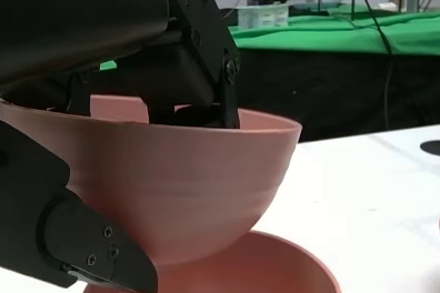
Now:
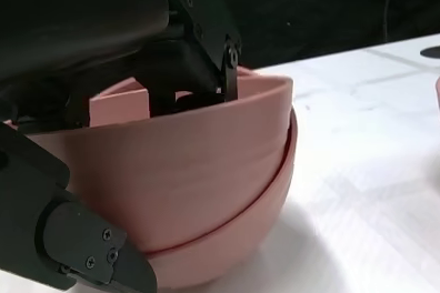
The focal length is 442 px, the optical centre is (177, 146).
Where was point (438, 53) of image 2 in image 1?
[436, 149]
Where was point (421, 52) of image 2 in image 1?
[421, 146]
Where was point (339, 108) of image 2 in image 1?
[344, 204]
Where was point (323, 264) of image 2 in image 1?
out of view
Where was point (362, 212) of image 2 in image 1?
out of view
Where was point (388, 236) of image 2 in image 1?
out of view
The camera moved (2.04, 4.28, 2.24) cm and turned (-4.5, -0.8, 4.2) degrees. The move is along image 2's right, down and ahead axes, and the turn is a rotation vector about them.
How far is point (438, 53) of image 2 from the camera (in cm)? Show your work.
Match in image 1: (436, 149)
Lens distortion: small
Without the rotation = (436, 149) rotated by (4.5, 0.8, -4.2) degrees = (444, 95)
Shift in y = 95 - 53 = 42 px
Pixels from centre = 95 - 146 = -51 px
Depth = (focal length * move down - pixels from centre * move ahead) / shift = (442 * 4.28 - (-51) * 2.24) / 42 = (1891.76 - (-114.24)) / 42 = 2006 / 42 = 47.8 cm
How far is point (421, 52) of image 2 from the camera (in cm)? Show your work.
Match in image 1: (421, 146)
Lens distortion: small
Without the rotation = (421, 146) rotated by (4.5, 0.8, -4.2) degrees = (428, 93)
Shift in y = 93 - 52 = 41 px
Pixels from centre = 93 - 146 = -53 px
Depth = (focal length * move down - pixels from centre * move ahead) / shift = (442 * 4.28 - (-53) * 2.24) / 41 = (1891.76 - (-118.72)) / 41 = 2010.48 / 41 = 49.0 cm
